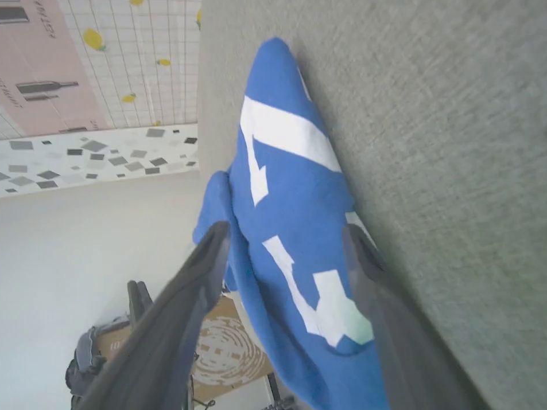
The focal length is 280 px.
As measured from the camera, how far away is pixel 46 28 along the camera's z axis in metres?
0.696

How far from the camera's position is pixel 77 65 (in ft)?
2.699

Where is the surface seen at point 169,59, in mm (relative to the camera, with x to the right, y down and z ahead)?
(-342, -477, 914)

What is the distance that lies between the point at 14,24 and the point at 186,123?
2.188ft

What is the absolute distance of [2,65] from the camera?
0.742 metres

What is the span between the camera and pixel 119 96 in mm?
992

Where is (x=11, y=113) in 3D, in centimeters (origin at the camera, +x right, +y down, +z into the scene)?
(-86.3, -30.2, 89.6)

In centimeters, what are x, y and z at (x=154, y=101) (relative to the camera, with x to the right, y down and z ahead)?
(-46.1, -39.8, 108.2)

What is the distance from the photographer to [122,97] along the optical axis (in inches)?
39.47

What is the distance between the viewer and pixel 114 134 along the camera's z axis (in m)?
1.132

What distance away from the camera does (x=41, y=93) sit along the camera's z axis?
2.857ft

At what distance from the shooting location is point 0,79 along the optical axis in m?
0.778

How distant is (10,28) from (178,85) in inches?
19.08

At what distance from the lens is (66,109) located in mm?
968
